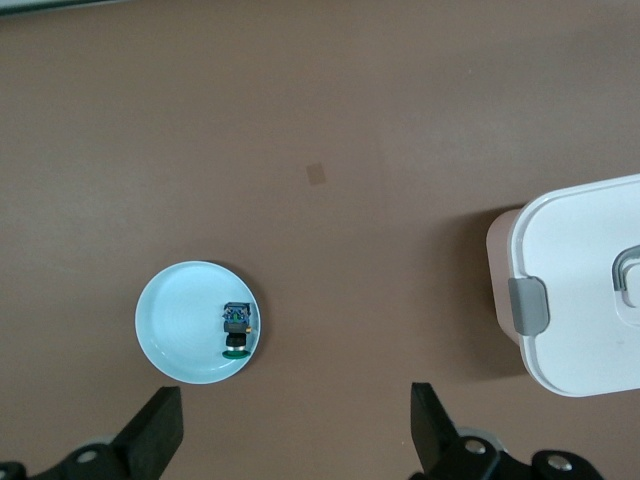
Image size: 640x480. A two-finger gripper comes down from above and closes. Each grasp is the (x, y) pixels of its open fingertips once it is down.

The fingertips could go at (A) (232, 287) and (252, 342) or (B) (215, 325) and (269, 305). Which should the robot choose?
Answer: B

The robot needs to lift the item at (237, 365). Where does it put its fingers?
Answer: [[220, 344], [245, 372]]

